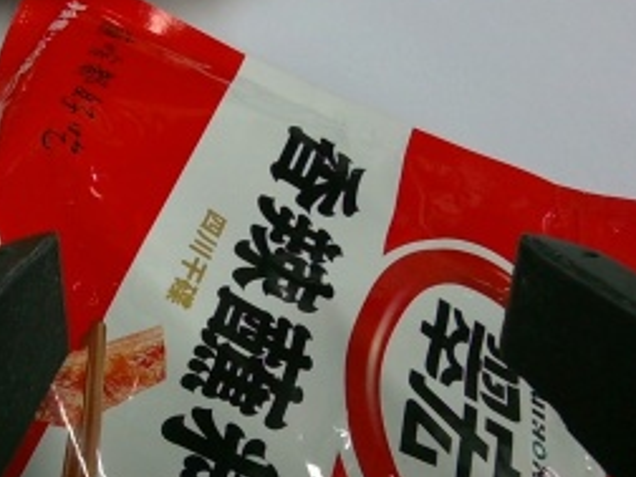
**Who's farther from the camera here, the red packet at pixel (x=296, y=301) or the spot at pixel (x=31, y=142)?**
red packet at pixel (x=296, y=301)

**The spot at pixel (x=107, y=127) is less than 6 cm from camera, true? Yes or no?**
No.

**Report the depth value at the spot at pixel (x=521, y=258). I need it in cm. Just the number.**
9.3

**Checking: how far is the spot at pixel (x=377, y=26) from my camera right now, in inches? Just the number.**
8.0

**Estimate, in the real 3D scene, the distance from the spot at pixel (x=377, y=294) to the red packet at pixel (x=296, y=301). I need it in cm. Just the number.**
2.2

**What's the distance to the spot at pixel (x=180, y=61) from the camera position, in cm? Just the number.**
15.1

